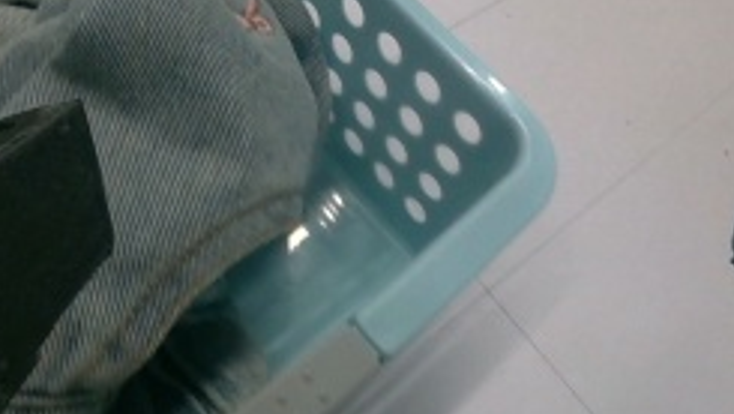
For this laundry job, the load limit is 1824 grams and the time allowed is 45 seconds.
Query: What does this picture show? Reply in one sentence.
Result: A faded blue denim garment hangs in or over a teal plastic basket with round holes, on a pale tiled floor, with a dark gripper part at the left edge.
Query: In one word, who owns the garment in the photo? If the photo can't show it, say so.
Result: Unknown
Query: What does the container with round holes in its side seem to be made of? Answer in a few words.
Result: Teal plastic
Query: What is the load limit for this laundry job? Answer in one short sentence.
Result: The load limit is 1824 grams.
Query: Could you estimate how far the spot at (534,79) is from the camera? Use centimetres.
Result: The spot at (534,79) lies at roughly 26.6 cm from the camera.
